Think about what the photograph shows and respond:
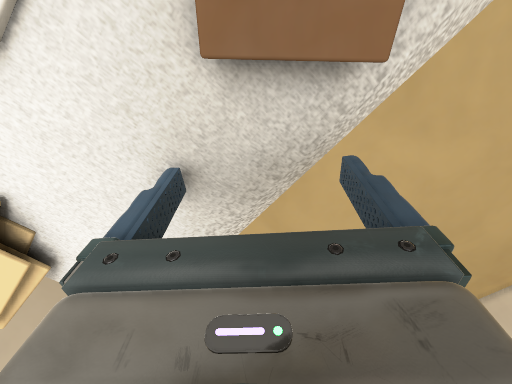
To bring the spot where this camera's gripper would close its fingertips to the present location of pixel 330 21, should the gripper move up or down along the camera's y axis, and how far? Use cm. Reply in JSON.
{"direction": "up", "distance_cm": 6.2}

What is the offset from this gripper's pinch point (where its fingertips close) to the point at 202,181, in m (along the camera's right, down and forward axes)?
(-0.045, 0.004, 0.018)

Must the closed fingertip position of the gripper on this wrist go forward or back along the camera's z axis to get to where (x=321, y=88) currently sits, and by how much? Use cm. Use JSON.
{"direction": "back", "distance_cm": 1.8}

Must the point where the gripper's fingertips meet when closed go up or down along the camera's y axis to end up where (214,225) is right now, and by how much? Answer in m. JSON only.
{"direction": "down", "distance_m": 0.044}

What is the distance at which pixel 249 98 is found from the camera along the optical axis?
14.7 cm

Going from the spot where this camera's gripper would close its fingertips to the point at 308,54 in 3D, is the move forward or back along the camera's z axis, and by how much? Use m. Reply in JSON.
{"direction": "back", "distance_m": 0.055}

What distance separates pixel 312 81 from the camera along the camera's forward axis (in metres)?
0.14

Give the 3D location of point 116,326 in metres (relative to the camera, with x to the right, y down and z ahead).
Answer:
(-0.033, 0.032, 0.054)

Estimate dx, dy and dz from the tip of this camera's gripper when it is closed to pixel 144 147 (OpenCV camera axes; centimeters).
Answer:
(-8.4, -2.0, 0.3)

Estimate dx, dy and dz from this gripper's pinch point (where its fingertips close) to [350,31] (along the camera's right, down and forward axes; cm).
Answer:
(3.9, -5.9, -6.0)

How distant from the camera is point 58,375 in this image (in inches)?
1.84

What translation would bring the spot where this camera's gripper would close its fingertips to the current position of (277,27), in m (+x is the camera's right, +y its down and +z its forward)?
(0.007, -0.061, -0.061)

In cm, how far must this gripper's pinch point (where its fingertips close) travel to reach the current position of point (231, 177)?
2.7

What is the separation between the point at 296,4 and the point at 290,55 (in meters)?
0.02

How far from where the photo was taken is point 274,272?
0.211 ft

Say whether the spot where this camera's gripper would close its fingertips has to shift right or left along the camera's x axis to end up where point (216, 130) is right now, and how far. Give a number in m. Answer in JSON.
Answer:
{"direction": "left", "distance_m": 0.030}

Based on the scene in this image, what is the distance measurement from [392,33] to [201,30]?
0.281 feet

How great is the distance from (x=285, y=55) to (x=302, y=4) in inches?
0.77

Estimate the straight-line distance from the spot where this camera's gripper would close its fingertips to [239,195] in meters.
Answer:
0.04

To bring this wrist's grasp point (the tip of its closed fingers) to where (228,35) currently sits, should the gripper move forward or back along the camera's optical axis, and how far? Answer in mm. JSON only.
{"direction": "back", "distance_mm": 59}
